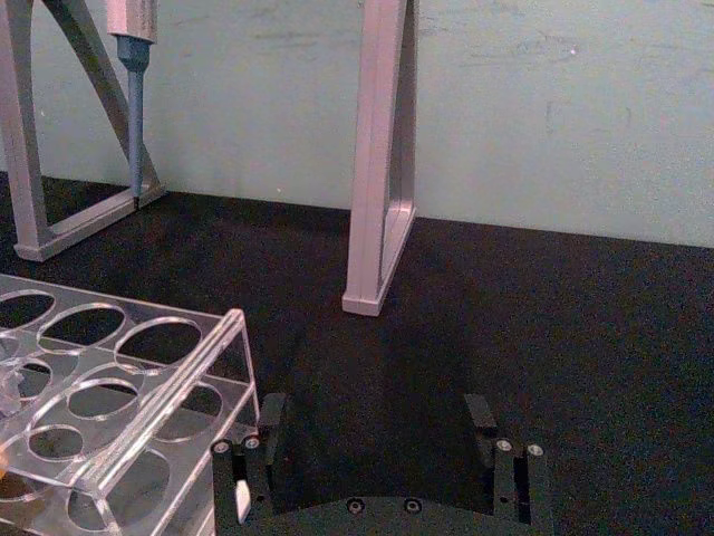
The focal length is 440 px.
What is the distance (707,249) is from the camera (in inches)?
14.95

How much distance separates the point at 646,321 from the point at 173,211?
0.421m

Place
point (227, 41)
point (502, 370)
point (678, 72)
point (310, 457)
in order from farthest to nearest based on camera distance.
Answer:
point (227, 41) > point (678, 72) > point (502, 370) > point (310, 457)

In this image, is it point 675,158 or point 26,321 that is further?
point 675,158

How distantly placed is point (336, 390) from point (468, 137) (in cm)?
26.6

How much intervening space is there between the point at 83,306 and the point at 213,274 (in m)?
0.159

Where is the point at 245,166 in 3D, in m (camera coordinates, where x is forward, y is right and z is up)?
(0.467, -0.115, 0.108)

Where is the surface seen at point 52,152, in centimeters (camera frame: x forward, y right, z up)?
(51.9, -36.0, 13.8)

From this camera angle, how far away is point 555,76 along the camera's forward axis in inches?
14.02

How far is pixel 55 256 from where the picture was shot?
0.363 metres

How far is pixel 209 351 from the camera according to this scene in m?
0.153

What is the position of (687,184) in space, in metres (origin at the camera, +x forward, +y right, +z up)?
(0.369, 0.282, 0.071)

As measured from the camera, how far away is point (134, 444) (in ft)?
0.406

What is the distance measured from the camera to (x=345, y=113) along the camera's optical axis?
414 mm

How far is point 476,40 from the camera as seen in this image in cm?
35.7

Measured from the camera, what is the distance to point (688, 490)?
186mm

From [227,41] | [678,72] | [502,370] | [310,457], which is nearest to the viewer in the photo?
[310,457]

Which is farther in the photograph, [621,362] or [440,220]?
[440,220]

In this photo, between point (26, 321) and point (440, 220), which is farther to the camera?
point (440, 220)

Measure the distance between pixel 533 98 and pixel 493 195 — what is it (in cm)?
9.0

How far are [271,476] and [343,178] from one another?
352mm

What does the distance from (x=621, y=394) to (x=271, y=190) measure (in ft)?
1.204

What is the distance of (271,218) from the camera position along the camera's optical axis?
43.1 cm
